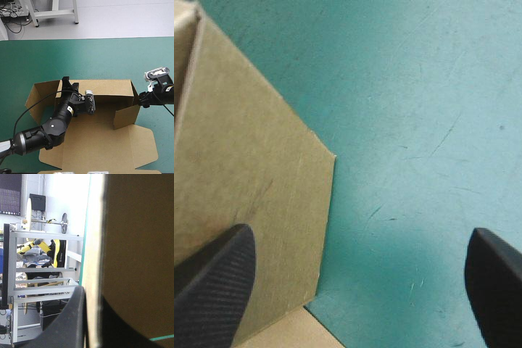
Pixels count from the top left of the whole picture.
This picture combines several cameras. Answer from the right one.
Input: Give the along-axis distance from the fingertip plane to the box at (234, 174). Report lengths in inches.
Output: 0.4 in
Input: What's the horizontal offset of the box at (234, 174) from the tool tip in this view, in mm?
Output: 43 mm to the left
